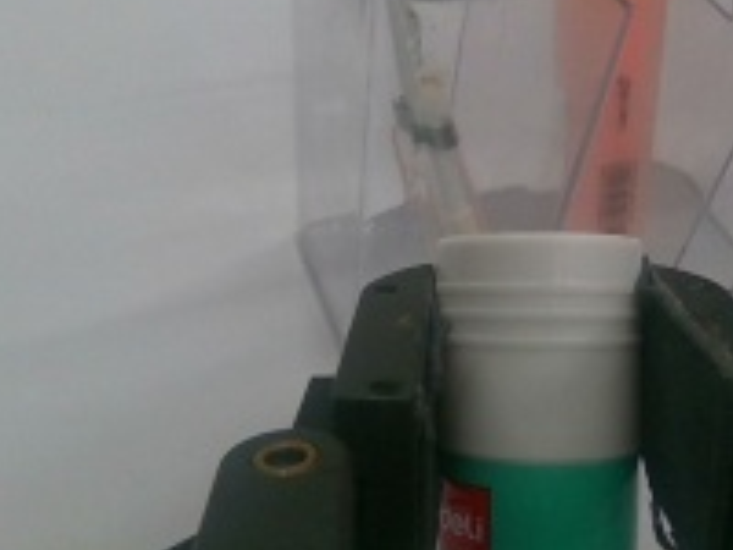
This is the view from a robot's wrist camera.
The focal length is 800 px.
**Compared with the point at 624,346, is the point at 16,295 closer to the camera?
A. No
B. Yes**
A. No

**depth of the point at 185,386
A. 19.2 cm
B. 39.2 cm
C. 163.5 cm
D. 80.1 cm**
A. 19.2 cm

**What's the spatial distance between the point at 185,386 and the point at 276,177?
A. 13.8 cm
B. 7.9 cm**
B. 7.9 cm

**How far back from the lens is the point at 276,177?
A. 85.1 cm
B. 158.5 cm
C. 45.7 cm
D. 24.5 cm**
D. 24.5 cm

**Who's farther from the camera here, the point at 251,430 or the point at 225,170?
A. the point at 251,430
B. the point at 225,170**
B. the point at 225,170

**How far does the camera sit from the point at 335,339?
A. 34.9 cm
B. 20.3 cm**
B. 20.3 cm

